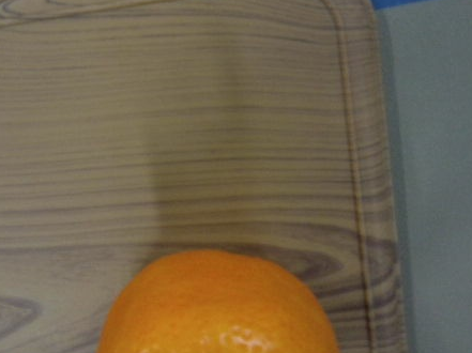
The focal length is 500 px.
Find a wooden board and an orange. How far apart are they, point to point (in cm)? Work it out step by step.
Wooden board: pixel (44, 135), depth ≈ 15.9 cm
Orange: pixel (206, 315), depth ≈ 12.3 cm
Gap across the image ≈ 6.6 cm
Depth gap = 15.9 - 12.3 = 3.6 cm
Straight-line distance = √(gap across the image² + depth gap²) = √(6.6² + 3.6²) = 7.5 cm
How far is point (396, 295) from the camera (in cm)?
16.2
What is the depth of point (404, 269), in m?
0.172
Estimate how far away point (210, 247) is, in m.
0.162
